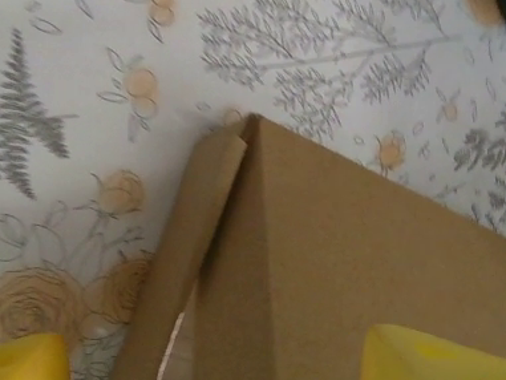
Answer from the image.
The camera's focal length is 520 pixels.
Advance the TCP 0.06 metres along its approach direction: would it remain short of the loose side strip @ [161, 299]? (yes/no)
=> yes
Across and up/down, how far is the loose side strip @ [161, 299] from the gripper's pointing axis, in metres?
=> The gripper should go 0.018 metres left and 0.053 metres down.
